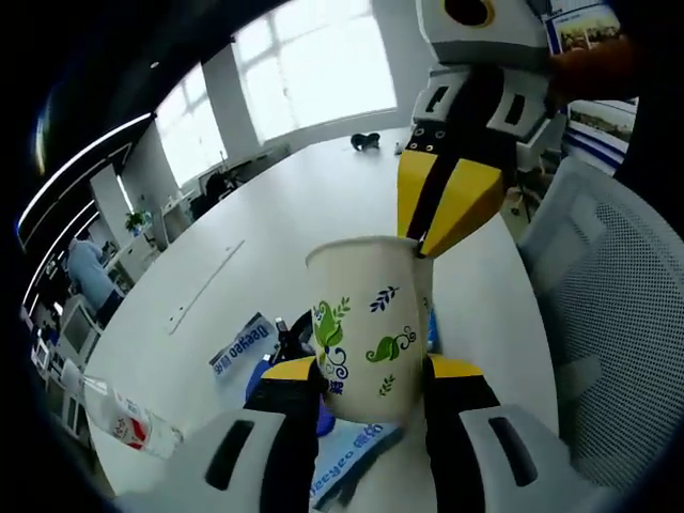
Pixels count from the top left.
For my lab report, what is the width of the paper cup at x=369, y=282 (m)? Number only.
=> 0.052
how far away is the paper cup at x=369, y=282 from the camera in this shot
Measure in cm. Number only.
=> 9.1
